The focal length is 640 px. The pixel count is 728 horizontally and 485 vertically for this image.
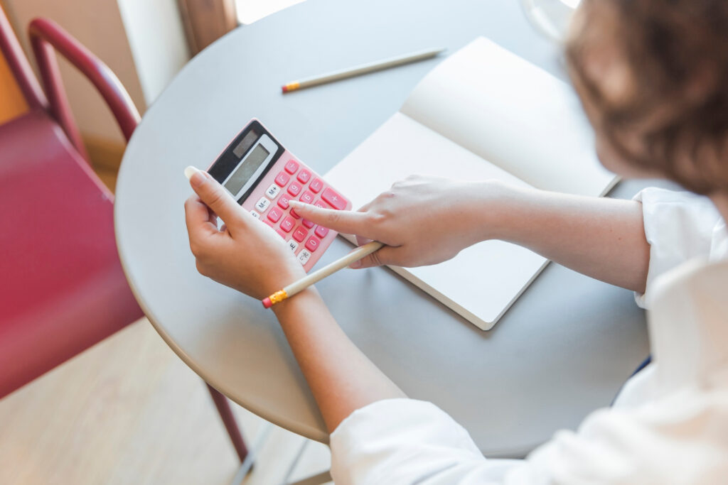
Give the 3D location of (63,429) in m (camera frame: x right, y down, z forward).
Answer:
(-0.56, 0.35, 1.21)

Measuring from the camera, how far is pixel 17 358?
2.64ft

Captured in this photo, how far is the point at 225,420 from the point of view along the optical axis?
41.3 inches

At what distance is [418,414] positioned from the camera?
0.53 meters

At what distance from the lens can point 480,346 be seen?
0.62 meters

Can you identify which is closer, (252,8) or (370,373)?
(370,373)

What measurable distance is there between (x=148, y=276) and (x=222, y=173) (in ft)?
0.44

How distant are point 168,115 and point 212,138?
69mm

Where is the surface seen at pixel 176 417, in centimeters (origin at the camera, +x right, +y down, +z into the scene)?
(-36, 33, 123)

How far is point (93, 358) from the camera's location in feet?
4.24

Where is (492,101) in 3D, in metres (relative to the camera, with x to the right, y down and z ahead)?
(0.16, -0.17, 0.78)

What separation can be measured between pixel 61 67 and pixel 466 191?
3.69 feet

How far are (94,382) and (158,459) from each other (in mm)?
214

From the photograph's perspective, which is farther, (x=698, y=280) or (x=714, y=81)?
(x=698, y=280)

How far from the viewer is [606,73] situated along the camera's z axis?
36cm

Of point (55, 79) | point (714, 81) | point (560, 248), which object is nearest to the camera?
point (714, 81)

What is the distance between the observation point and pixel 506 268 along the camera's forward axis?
0.67m

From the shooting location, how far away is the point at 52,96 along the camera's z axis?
100 centimetres

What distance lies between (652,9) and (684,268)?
167 millimetres

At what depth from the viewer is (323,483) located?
109 cm

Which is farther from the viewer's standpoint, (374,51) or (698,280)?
(374,51)

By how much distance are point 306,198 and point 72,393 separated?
2.75 feet

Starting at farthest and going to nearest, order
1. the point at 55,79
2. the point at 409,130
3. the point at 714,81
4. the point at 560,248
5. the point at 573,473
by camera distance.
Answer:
the point at 55,79 > the point at 409,130 > the point at 560,248 > the point at 573,473 > the point at 714,81
